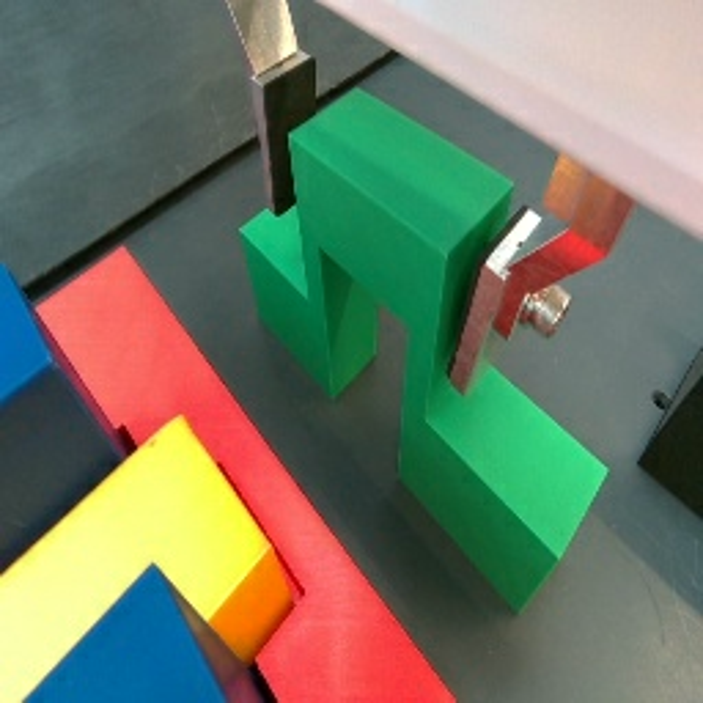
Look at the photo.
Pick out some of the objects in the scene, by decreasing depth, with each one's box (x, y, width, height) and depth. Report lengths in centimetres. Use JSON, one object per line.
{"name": "red board", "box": [38, 250, 415, 453], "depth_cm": 15.8}
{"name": "yellow block", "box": [0, 417, 291, 286], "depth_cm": 9.5}
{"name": "blue block", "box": [0, 266, 124, 305], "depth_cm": 9.0}
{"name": "blue block", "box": [27, 566, 201, 137], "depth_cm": 5.6}

